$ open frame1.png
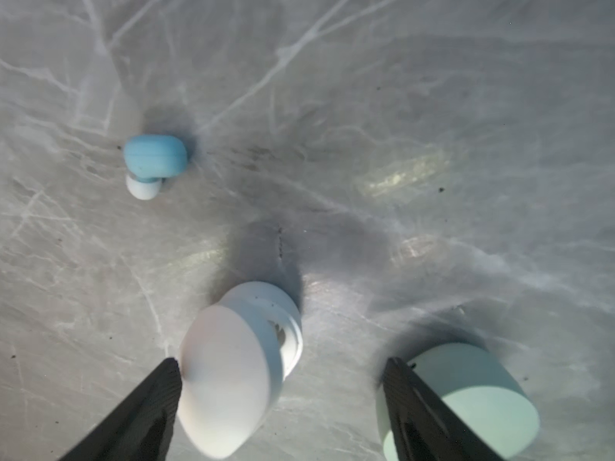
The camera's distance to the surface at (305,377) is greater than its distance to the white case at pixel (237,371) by 4.4 cm.
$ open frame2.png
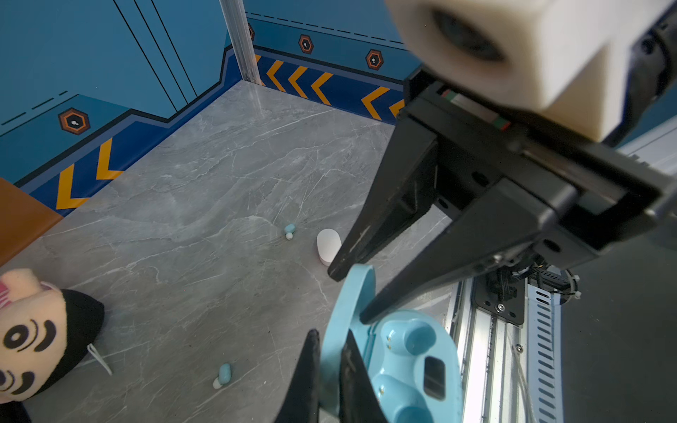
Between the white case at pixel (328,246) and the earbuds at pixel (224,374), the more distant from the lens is the white case.
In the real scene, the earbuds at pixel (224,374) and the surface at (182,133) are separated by 53.6 cm, point to point.
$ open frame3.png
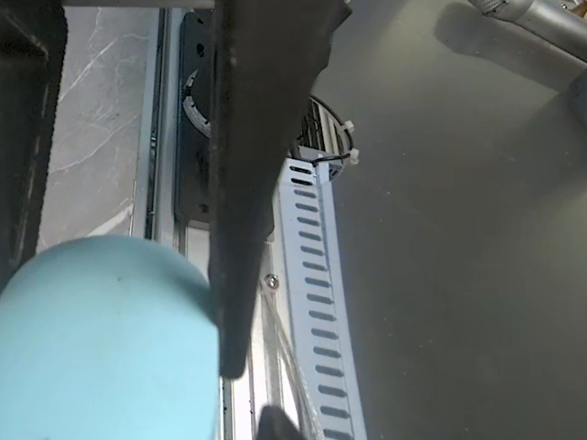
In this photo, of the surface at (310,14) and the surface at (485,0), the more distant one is the surface at (485,0).
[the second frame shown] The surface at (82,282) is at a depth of 39.3 cm.
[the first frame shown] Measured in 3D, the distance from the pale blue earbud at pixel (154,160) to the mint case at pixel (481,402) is 14.0 cm.
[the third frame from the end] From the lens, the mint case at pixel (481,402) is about 10.0 cm away.
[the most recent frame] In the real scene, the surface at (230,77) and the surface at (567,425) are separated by 43.1 cm, point to point.
